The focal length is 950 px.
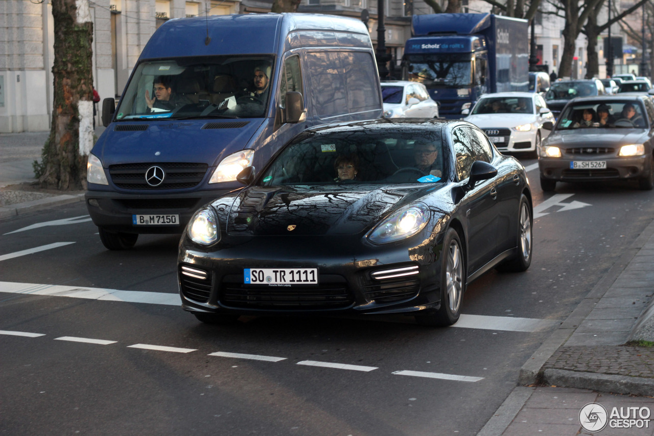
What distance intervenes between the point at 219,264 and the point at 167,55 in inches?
219

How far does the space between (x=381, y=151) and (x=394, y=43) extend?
163 feet

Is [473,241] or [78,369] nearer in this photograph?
[78,369]

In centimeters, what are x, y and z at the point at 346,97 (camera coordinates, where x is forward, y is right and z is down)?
(1261, 26, -159)

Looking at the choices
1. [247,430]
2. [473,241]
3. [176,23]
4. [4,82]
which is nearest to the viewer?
[247,430]

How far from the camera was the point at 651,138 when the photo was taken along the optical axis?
14.9 metres

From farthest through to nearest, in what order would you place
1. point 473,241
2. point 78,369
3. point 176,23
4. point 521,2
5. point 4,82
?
1. point 521,2
2. point 4,82
3. point 176,23
4. point 473,241
5. point 78,369

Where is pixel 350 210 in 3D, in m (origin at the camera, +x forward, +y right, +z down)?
(6.36, 0.16, -0.05)

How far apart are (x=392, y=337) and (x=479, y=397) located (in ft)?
4.60

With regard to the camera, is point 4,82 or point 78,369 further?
point 4,82

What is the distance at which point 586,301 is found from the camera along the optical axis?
7062mm

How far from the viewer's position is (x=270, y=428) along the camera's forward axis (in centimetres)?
458

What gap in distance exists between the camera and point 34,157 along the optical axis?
20.9 m

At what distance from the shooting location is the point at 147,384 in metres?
5.36

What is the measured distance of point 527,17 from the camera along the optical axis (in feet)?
152

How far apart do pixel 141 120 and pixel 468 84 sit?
63.4 feet

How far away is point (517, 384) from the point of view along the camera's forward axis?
5180mm

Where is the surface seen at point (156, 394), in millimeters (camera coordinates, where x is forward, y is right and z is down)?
(5160, -924, 956)

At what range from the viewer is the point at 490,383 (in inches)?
207

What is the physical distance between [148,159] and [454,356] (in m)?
4.87

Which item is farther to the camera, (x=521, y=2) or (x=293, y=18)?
(x=521, y=2)

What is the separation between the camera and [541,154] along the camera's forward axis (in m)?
15.1

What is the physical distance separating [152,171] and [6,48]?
21.0 meters
